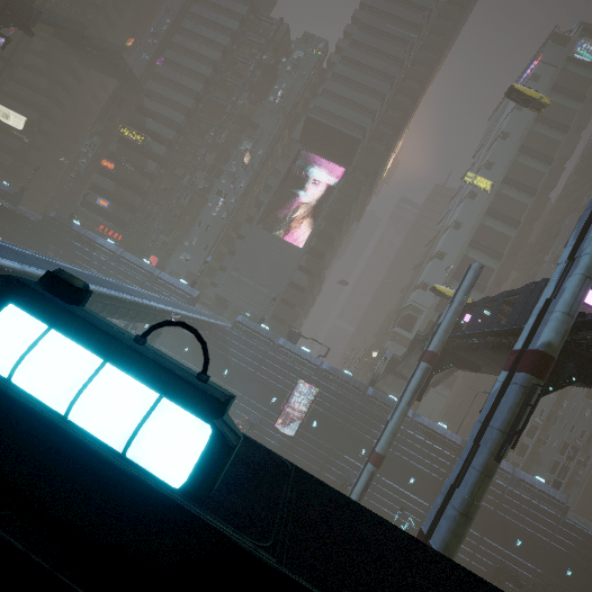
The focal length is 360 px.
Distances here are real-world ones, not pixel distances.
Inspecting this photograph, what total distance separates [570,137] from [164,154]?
224 ft

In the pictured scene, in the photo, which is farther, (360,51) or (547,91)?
(547,91)

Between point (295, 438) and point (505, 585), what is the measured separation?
26403 mm

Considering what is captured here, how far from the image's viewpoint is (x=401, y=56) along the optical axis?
5630cm

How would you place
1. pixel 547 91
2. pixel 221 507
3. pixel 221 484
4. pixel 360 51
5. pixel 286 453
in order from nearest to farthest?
pixel 221 507
pixel 221 484
pixel 286 453
pixel 360 51
pixel 547 91

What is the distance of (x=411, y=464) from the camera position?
3987 centimetres

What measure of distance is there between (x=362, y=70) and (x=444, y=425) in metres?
51.9

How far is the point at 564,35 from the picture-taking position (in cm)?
6723

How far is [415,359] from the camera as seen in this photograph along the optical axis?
41781 mm

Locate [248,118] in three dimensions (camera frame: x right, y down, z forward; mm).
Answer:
(-8158, -29505, 61312)

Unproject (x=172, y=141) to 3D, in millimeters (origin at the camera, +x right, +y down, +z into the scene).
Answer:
(-20119, -24951, 58726)

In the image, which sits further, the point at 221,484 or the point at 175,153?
the point at 175,153

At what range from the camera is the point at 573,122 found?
62263 millimetres

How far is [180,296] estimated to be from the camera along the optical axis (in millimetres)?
45011

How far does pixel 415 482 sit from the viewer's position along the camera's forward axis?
131 ft

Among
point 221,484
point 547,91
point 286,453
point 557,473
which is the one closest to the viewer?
point 221,484

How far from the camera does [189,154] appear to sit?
62.0 meters

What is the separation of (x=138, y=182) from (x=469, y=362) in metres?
53.6

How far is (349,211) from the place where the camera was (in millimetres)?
61978

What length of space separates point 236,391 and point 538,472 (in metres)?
46.0

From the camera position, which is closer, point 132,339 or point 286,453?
point 132,339

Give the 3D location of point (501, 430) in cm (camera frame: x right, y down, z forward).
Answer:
(815, 539, 1449)

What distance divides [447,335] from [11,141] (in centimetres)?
7660
